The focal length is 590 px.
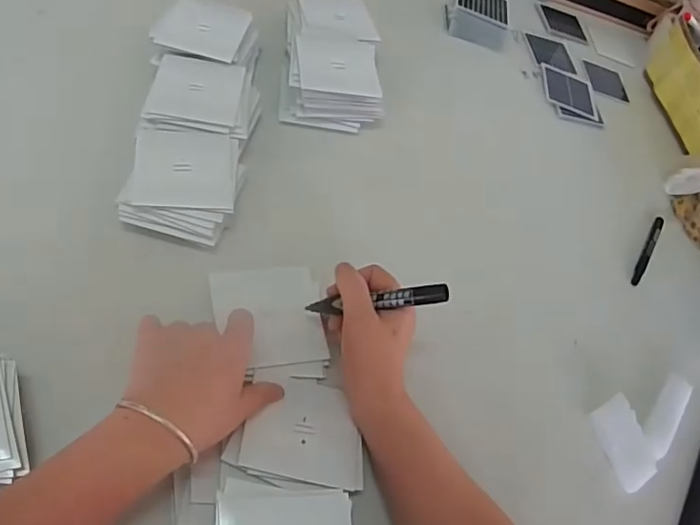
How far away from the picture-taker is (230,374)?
1.275 ft

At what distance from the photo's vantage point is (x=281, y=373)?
1.536 feet

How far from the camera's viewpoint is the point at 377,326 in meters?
0.44

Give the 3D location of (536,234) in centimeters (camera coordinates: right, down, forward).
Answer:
(21.1, -2.8, 64.2)

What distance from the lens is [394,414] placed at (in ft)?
1.40

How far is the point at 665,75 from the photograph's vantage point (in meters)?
0.84

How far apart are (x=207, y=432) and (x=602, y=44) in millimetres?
920

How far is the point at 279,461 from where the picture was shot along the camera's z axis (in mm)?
413

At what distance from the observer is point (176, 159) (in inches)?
20.36

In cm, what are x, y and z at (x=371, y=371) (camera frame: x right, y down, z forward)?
(1.7, 8.0, 43.1)

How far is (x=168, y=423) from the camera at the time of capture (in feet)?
1.12

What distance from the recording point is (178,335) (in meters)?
0.40

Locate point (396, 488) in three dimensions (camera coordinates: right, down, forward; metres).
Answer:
(0.038, 0.170, 0.420)
